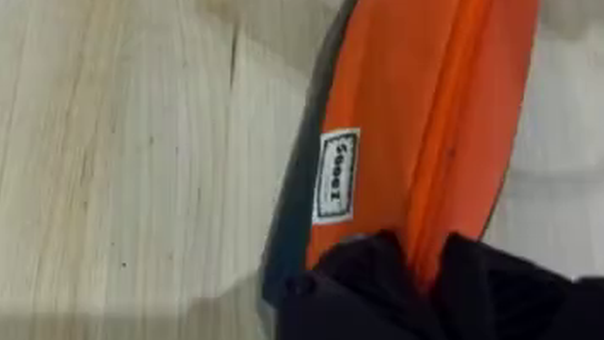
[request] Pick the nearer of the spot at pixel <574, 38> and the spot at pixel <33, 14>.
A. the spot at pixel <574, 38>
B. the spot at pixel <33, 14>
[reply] B
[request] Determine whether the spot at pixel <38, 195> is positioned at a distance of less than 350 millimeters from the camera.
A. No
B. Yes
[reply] B
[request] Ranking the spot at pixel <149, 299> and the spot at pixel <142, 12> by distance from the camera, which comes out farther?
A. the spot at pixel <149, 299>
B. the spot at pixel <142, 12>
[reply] B
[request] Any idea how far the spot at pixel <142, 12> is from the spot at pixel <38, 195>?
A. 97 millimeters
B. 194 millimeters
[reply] A
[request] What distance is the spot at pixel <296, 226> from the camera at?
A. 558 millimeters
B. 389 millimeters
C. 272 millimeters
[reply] C
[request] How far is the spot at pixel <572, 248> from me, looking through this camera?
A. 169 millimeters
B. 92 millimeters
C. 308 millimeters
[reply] C
